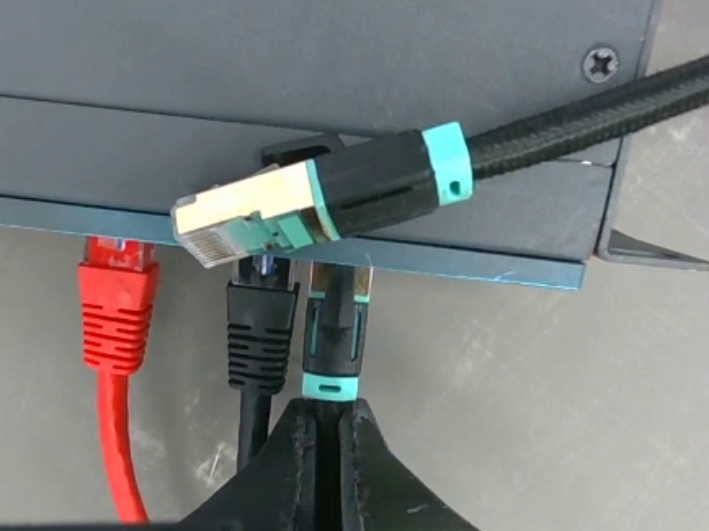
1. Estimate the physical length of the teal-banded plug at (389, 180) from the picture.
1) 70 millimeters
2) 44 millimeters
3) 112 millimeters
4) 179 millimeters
2) 44 millimeters
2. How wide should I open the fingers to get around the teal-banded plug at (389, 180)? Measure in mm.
12 millimeters.
